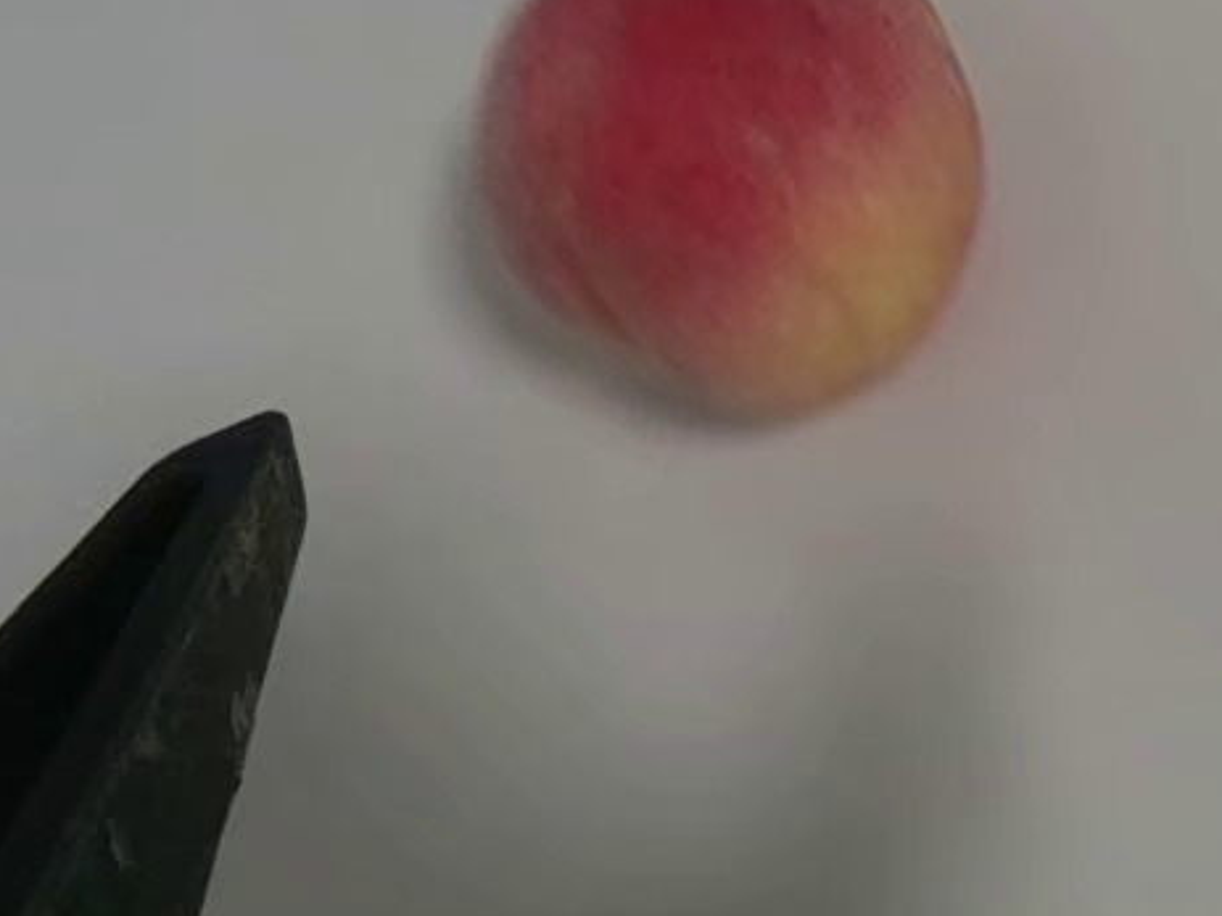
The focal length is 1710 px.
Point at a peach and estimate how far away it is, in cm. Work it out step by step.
Position in the image: (729, 128)
Edges: (517, 11), (956, 275)
Apparent span = √((956 − 517)² + (275 − 11)²) = 512 px
Actual span ≈ 7.0 cm
Depth = focal length × actual span / apparent span = 1710 × 7.0 / 512 = 23.4 cm
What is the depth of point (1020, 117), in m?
0.279
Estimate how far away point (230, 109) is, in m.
0.327
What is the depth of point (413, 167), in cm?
31.2
